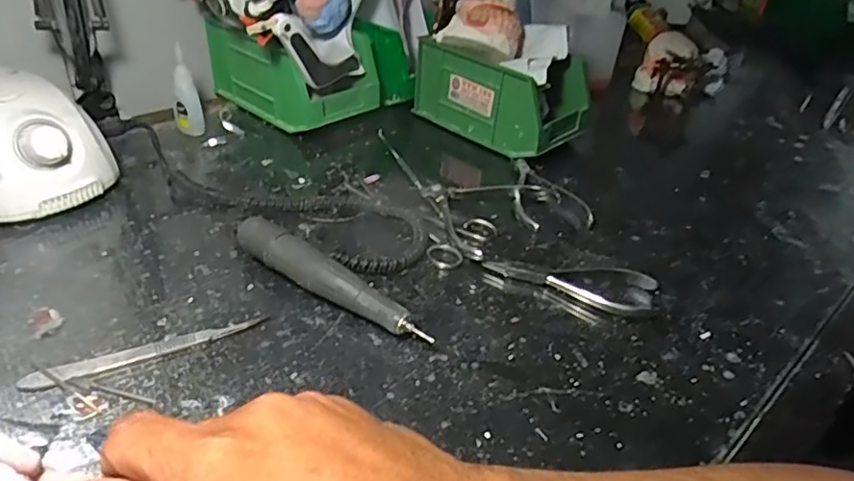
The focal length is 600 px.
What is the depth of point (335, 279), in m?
0.394
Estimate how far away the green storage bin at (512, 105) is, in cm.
65.2
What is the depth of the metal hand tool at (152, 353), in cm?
35.7
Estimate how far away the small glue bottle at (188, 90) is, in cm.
57.9
